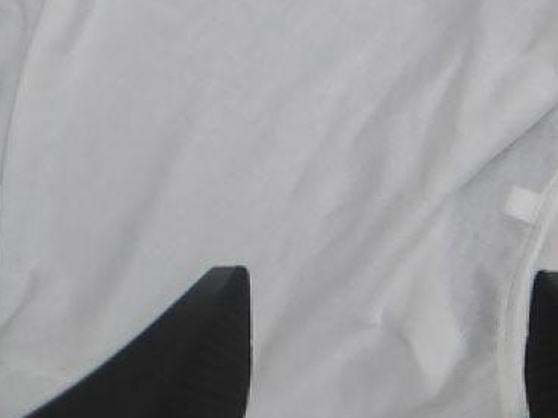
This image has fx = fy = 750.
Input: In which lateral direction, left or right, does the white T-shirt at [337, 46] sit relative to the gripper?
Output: Left.
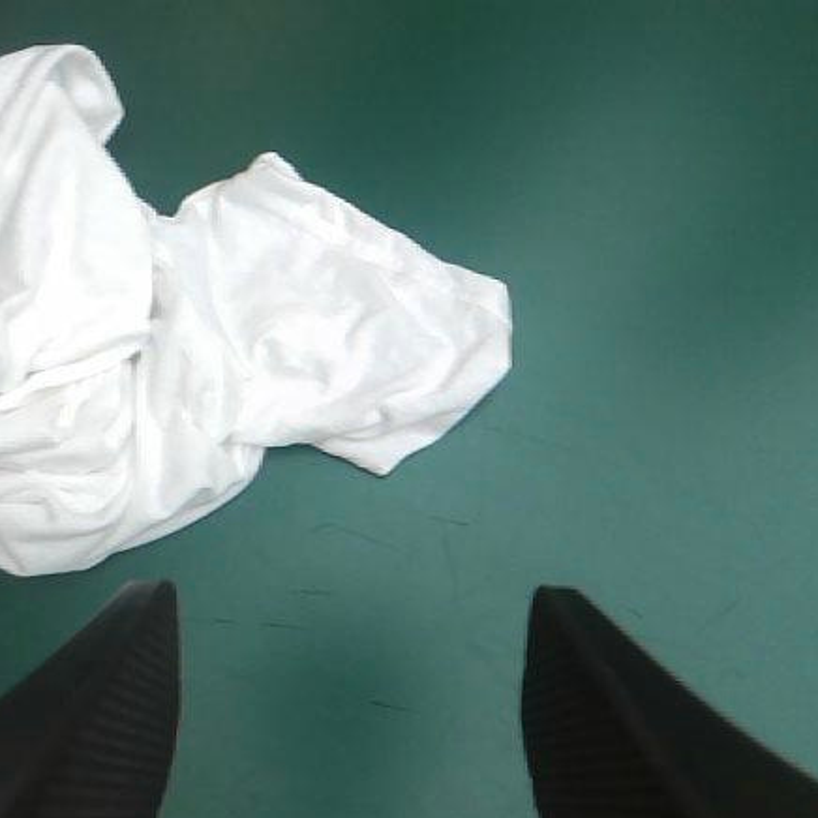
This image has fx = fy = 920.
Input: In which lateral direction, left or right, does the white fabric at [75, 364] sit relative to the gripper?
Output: Left.
